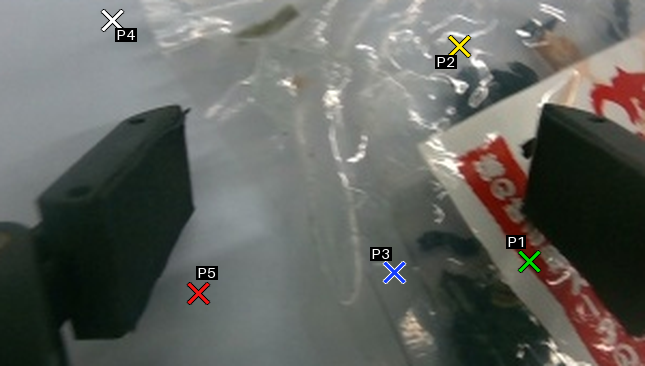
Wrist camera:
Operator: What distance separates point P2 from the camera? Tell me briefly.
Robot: It's roughly 131 mm from the lens.
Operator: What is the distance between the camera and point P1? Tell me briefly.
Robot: The camera is 95 mm from point P1.
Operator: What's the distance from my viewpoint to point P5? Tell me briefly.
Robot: Roughly 99 mm.
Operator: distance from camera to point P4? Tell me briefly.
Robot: It's about 107 mm away.
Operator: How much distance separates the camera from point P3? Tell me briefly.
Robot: Depth: 110 mm.
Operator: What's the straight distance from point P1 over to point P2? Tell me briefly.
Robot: Just about 65 mm.
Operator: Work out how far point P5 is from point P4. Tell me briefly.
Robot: It's about 66 mm.
